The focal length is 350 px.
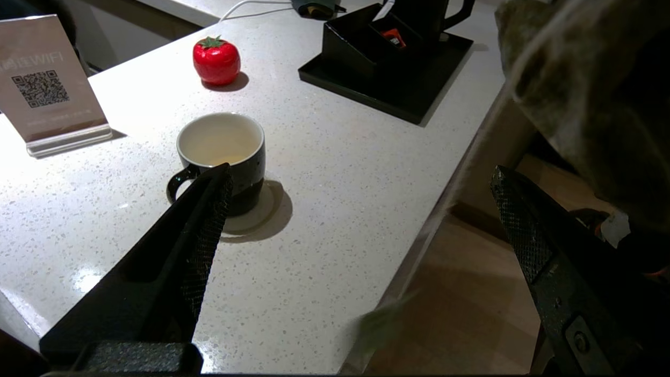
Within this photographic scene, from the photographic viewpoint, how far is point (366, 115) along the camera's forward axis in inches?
22.61

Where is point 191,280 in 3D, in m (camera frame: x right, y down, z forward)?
(-0.036, 0.023, 0.088)

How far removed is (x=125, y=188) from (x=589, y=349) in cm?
48.5

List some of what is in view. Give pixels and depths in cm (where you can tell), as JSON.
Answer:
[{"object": "clear stand", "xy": [43, 92]}, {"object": "pale speckled desk", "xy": [323, 173], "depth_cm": 48.2}, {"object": "black compartmented box", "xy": [360, 42], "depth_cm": 62.9}, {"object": "black tray", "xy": [398, 87], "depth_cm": 62.4}]

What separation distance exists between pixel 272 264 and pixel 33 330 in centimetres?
22.3

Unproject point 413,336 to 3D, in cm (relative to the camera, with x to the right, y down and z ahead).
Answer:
(25.4, 47.5, 111.3)

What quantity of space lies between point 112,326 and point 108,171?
1.531 ft

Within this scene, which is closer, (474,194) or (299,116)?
(299,116)

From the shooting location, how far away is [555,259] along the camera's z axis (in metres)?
0.09

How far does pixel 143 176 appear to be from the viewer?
45.3cm

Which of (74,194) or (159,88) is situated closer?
(74,194)

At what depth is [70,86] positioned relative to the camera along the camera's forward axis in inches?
17.52

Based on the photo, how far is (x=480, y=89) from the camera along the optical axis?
26.01 inches

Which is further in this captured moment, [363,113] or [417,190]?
[363,113]

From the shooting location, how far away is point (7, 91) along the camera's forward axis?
415 millimetres

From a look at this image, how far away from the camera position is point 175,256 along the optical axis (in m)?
0.08

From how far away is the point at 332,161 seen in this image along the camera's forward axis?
499mm

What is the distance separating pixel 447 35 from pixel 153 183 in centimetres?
65.9
